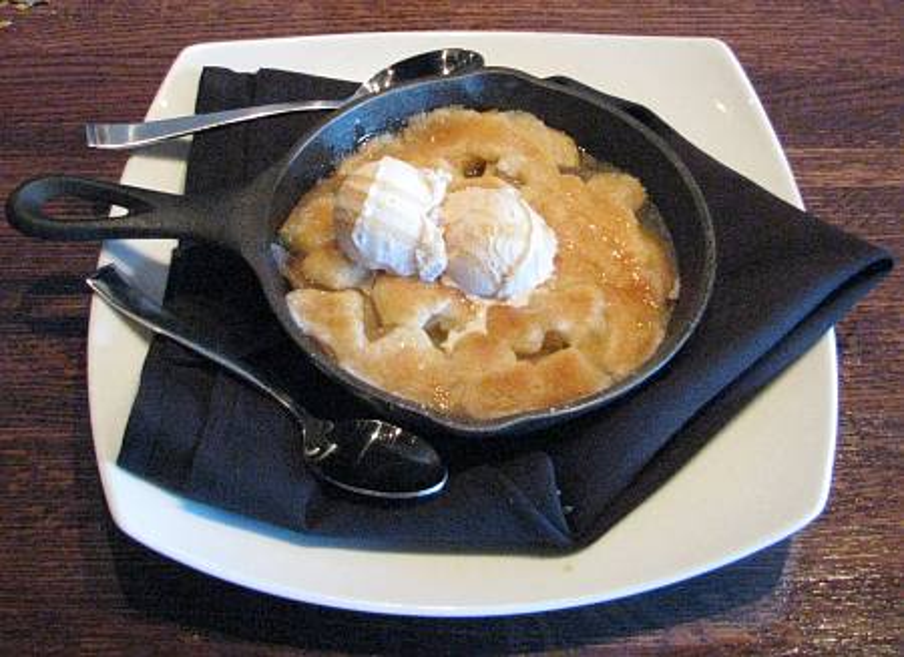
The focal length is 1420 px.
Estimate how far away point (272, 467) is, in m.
0.50
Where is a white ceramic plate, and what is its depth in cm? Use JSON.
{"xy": [649, 539], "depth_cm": 49.2}
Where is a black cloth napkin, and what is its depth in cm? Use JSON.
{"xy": [487, 473], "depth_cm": 50.0}
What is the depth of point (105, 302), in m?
0.54
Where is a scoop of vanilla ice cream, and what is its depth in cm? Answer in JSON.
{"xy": [392, 217], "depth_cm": 52.2}
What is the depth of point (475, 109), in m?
0.60
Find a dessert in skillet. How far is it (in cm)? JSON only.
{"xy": [481, 266], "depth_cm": 52.6}
